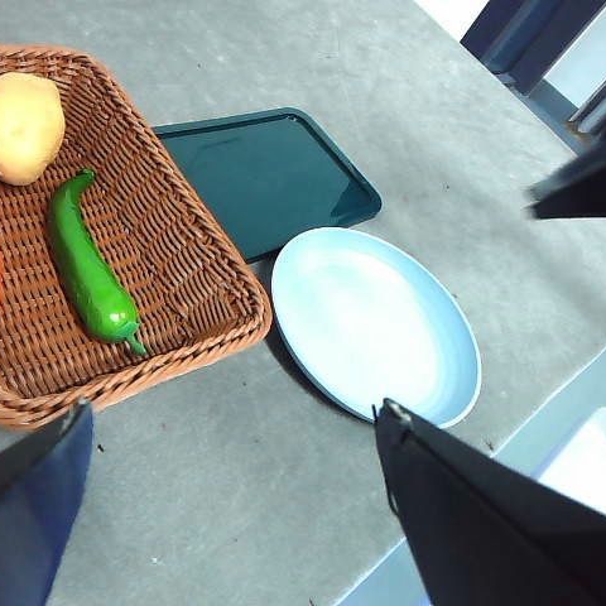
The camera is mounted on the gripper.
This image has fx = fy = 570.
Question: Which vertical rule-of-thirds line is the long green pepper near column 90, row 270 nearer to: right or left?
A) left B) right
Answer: A)

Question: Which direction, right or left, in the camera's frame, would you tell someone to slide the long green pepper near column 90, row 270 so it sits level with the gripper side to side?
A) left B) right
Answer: B)

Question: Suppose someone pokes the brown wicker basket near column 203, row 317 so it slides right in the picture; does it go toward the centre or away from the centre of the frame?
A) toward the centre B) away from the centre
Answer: A)

